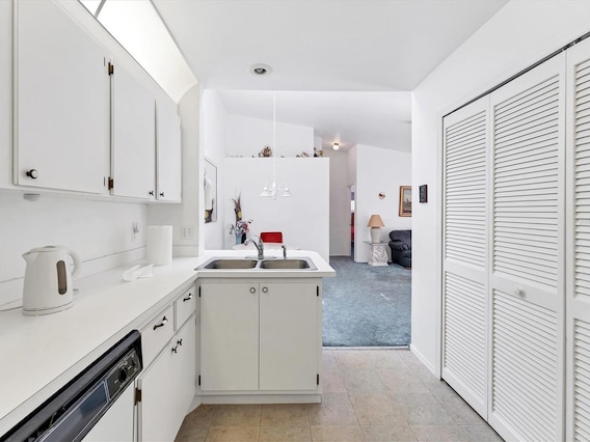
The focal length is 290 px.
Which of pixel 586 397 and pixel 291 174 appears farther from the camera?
pixel 291 174

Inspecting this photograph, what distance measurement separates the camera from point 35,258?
1068 mm

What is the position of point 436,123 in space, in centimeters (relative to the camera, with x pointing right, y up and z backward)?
(111, 76, -230)

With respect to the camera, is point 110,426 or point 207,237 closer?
point 110,426

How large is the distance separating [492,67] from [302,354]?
83.0 inches

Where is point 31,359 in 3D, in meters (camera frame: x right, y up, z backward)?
(-0.72, -0.38, -0.75)

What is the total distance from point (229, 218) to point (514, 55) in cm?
494

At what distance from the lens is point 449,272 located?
2175 mm

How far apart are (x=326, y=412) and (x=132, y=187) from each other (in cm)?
187

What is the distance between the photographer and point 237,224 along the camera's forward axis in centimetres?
555

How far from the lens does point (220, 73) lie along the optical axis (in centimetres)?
235

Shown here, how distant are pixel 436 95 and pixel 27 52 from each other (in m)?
2.48

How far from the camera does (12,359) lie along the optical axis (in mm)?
753

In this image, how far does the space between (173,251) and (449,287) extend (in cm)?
224

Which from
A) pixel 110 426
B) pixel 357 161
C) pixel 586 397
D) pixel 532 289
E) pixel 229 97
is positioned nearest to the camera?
pixel 110 426

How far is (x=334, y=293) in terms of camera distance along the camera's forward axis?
469cm

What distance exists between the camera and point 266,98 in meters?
5.04

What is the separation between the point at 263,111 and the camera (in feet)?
18.9

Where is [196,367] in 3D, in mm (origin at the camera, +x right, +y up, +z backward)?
(-654, -974, -1869)

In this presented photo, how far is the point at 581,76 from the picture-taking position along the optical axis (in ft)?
4.05

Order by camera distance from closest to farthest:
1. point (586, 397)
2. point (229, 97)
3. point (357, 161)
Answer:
point (586, 397) < point (229, 97) < point (357, 161)

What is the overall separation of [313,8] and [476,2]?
0.88m

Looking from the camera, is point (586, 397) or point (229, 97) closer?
point (586, 397)
